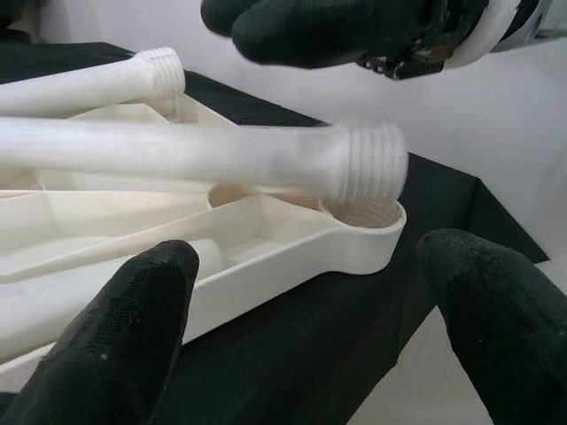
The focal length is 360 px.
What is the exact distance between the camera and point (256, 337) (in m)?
0.196

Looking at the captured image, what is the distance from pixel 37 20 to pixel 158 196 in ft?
3.086

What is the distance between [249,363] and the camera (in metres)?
0.182

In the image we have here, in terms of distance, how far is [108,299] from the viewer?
0.069 metres

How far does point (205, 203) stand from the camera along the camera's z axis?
0.863 feet

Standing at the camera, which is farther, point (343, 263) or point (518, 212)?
point (518, 212)

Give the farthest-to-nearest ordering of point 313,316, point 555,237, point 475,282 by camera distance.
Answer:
point 555,237 → point 313,316 → point 475,282

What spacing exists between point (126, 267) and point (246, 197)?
0.177 metres

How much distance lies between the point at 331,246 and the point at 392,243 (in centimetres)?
4.4

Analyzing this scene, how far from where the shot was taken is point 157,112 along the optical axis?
37.4 cm

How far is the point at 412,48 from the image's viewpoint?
0.150 metres

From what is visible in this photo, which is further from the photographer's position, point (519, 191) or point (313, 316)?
point (519, 191)

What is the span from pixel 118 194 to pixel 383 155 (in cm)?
17.7

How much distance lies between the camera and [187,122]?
399 millimetres

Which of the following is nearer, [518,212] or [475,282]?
[475,282]

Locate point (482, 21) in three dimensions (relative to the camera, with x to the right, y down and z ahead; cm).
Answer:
(7.9, -7.7, 14.4)

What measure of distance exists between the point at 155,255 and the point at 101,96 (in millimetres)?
327

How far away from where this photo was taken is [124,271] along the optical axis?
3.09 inches

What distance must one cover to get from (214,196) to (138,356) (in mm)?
207

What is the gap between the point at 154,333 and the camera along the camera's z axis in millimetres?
71

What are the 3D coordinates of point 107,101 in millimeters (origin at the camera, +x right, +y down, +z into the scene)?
(-176, -109, 354)

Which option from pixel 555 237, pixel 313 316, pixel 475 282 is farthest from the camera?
pixel 555 237

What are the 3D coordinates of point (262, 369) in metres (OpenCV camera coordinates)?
(-0.012, 0.079, 0.181)
